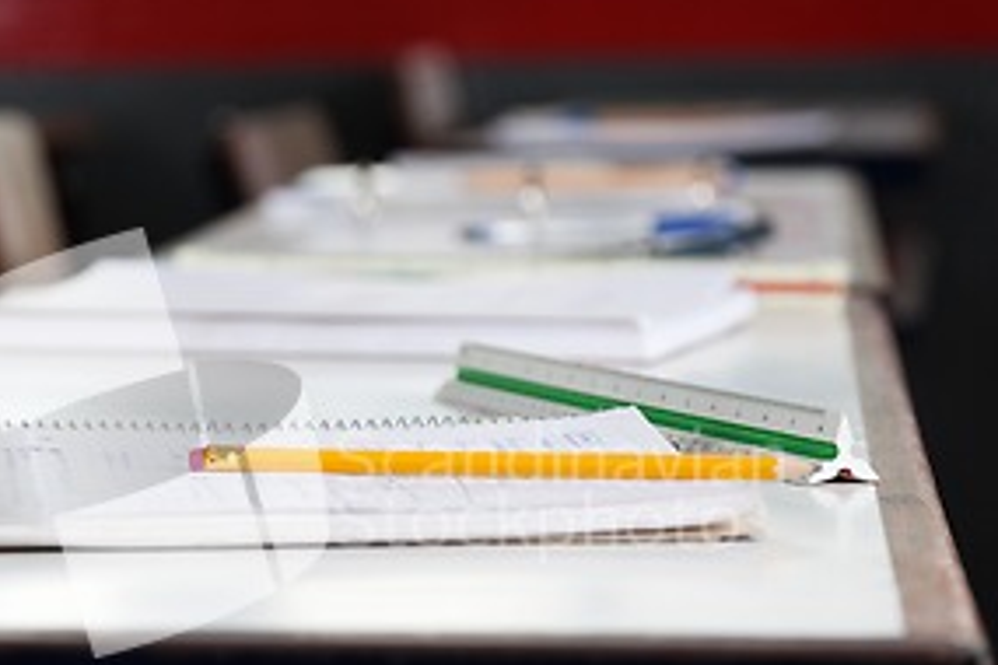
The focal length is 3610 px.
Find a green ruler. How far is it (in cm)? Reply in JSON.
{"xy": [656, 404], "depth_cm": 117.8}
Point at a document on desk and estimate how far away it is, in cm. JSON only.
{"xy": [145, 488], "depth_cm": 109.2}
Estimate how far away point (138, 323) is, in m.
1.41
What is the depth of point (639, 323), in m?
1.38
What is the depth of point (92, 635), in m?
0.99
